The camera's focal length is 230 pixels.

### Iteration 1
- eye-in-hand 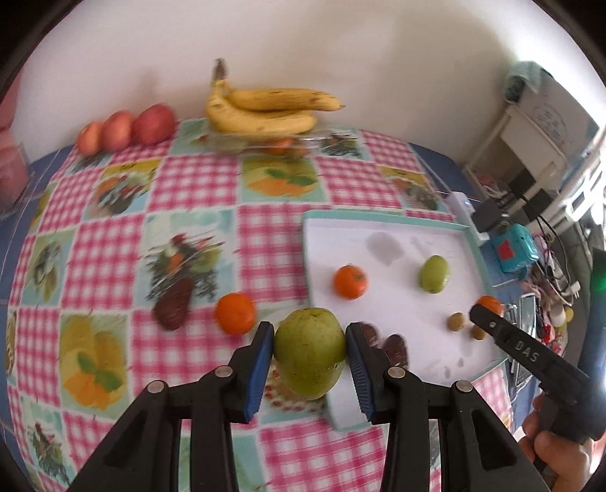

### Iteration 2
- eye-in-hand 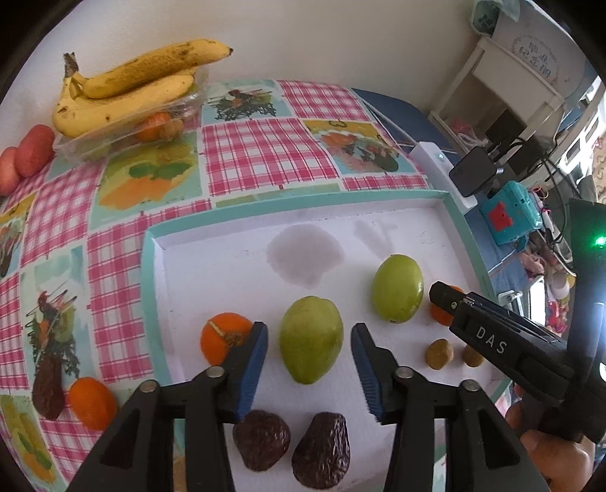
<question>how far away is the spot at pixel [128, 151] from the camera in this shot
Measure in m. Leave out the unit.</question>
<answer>0.174</answer>
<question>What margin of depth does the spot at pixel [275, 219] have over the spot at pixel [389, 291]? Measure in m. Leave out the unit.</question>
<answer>0.023</answer>
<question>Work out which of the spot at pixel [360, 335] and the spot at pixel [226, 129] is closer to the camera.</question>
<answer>spot at pixel [360, 335]</answer>
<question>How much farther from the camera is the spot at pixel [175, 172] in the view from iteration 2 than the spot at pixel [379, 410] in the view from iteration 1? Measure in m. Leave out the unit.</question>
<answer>0.109</answer>
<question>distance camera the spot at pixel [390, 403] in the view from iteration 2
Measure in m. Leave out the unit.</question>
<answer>0.064</answer>
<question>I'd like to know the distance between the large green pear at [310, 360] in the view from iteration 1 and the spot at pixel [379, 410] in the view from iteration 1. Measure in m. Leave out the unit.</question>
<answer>0.045</answer>
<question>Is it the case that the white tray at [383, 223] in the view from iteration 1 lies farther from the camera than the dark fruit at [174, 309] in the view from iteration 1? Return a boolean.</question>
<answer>True</answer>
